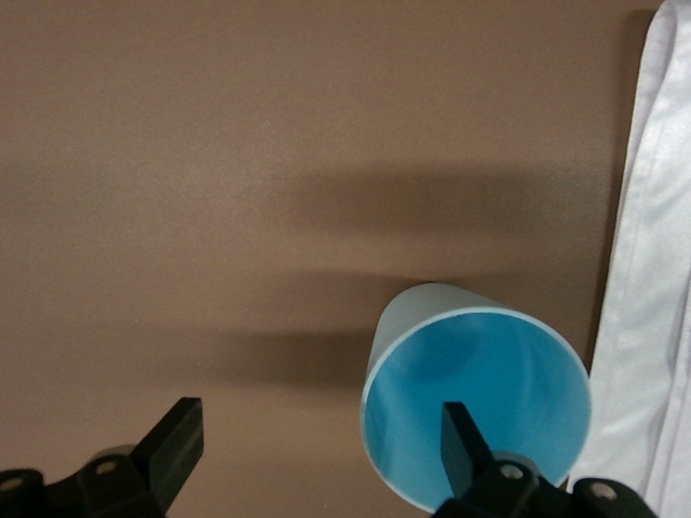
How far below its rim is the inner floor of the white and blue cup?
approximately 8 centimetres

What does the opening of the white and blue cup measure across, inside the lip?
approximately 7 centimetres

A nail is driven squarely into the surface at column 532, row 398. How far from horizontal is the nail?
approximately 1 deg

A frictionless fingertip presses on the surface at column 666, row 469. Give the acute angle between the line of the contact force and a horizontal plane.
approximately 88 deg

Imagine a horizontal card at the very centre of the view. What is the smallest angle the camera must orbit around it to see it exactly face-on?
approximately 8 deg

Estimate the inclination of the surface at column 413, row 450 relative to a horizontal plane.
approximately 88 deg

